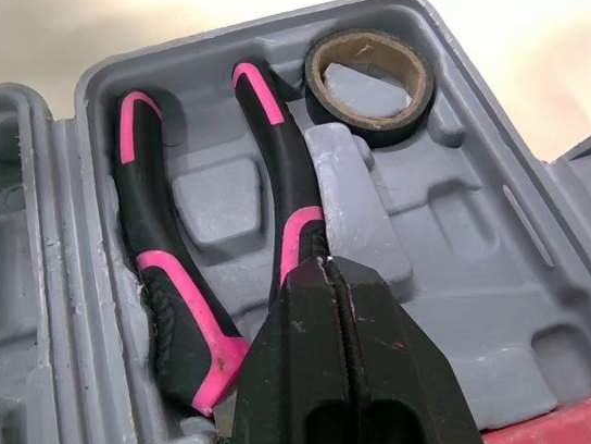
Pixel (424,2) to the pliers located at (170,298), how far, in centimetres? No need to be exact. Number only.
13
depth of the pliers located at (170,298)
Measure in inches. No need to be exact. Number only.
4
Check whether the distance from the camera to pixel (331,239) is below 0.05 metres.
No
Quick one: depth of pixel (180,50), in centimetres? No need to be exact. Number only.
14
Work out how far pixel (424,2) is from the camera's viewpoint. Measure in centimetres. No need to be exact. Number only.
15
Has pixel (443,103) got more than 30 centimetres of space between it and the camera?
No
